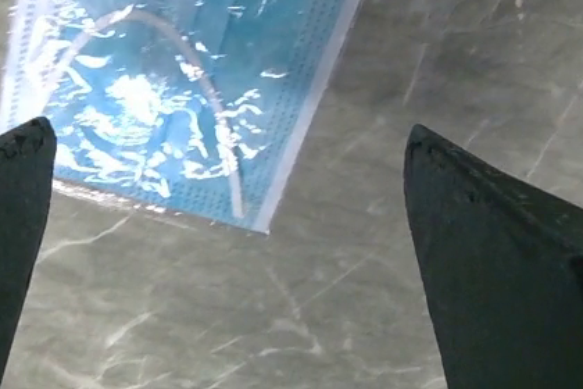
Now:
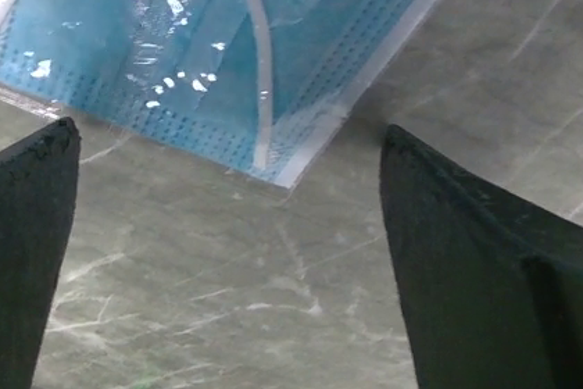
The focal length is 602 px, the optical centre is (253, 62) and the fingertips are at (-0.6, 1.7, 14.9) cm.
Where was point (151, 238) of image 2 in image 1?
[169, 294]
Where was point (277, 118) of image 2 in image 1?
[243, 173]
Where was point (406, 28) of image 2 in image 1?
[318, 91]
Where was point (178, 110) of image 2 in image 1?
[169, 177]
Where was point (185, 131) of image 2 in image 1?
[177, 193]
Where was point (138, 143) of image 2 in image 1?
[145, 209]
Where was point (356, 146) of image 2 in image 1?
[310, 190]
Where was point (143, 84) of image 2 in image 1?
[141, 159]
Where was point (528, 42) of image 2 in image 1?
[412, 89]
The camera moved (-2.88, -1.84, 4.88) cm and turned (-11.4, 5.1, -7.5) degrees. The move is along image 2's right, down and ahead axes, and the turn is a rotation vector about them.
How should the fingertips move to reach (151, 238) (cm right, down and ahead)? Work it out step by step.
In image 1: (169, 294)
Lens distortion: small
With the camera's turn undone = (169, 294) rotated by (11.4, -5.1, 7.5) degrees = (98, 152)
Disparity in y = 152 − 238 = -86 px
Pixels from centre = 152 − 62 = 90 px
Depth = (focal length × move down − pixels from centre × move ahead) ÷ disparity = (602 × (-1.84) − 90 × 4.88) ÷ (-86) = (-1107.68 − 439.2) ÷ (-86) = -1546.88 ÷ (-86) = 18.0 cm
Right of the camera = (x − centre x) × depth ÷ focal length = (151 − 253) × 18.0 ÷ 602 = -3.0 cm
Down from the camera = (y − centre y) × depth ÷ focal length = (238 − 62) × 18.0 ÷ 602 = 5.3 cm
From the fingertips = (right, down, depth) − fingertips = (-3.0, 5.3, 18.0) − (-0.6, 1.7, 14.9) = (-2.4, 3.6, 3.1) cm
Between the fingers? no
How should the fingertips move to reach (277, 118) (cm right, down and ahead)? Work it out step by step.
In image 1: (243, 173)
Lens distortion: small
With the camera's turn undone = (243, 173) rotated by (11.4, -5.1, 7.5) degrees = (183, 47)
Disparity in x = 183 − 277 = -94 px
Pixels from centre = 183 − 253 = -70 px
Depth = (focal length × move right − pixels from centre × move ahead) ÷ disparity = (602 × (-2.88) − (-70) × 4.88) ÷ (-94) = (-1733.76 − (-341.6)) ÷ (-94) = -1392.16 ÷ (-94) = 14.8 cm
Right of the camera = (x − centre x) × depth ÷ focal length = (277 − 253) × 14.8 ÷ 602 = 0.6 cm
Down from the camera = (y − centre y) × depth ÷ focal length = (118 − 62) × 14.8 ÷ 602 = 1.4 cm
From the fingertips = (right, down, depth) − fingertips = (0.6, 1.4, 14.8) − (-0.6, 1.7, 14.9) = (1.2, -0.3, -0.1) cm
Between the fingers? yes
